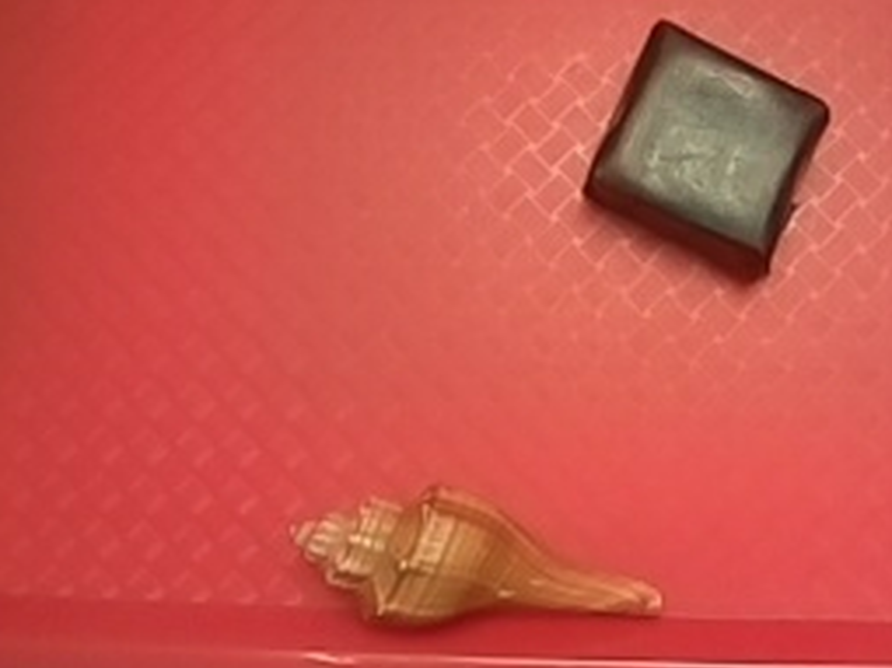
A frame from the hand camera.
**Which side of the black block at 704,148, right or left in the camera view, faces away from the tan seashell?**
Right

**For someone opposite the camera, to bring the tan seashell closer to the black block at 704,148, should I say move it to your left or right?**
Left

